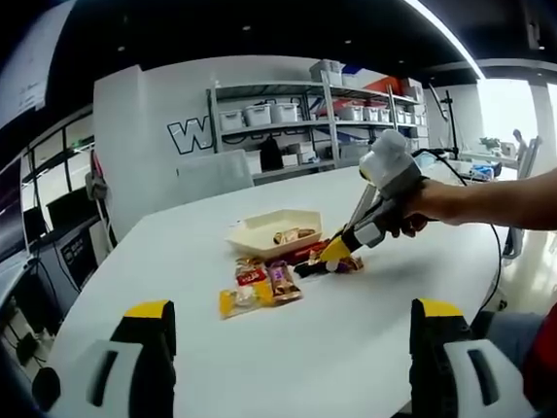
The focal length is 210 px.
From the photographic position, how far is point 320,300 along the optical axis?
0.807 feet

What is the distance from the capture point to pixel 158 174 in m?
2.307

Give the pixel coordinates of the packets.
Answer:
(263, 286)

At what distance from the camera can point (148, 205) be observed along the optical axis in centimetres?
224.6

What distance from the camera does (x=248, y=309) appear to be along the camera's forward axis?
246 millimetres

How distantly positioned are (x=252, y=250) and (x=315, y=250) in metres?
0.113

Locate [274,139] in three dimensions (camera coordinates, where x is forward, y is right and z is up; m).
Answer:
(2.717, -0.061, 0.954)

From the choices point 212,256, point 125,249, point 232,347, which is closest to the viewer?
point 232,347

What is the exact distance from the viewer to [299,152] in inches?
107.75

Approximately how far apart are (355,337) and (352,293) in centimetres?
7.7

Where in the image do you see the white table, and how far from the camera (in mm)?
(317,339), 185 mm

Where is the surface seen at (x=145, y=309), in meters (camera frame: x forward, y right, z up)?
(0.081, -0.071, -0.052)

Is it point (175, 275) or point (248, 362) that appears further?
point (175, 275)

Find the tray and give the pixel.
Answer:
(268, 234)

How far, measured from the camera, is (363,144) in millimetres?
2422

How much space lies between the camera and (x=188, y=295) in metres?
0.295

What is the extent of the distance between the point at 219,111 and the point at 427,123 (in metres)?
4.547

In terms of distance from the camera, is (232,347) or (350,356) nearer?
(350,356)

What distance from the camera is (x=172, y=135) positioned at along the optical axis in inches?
91.62

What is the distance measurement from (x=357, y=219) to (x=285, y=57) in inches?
136.75
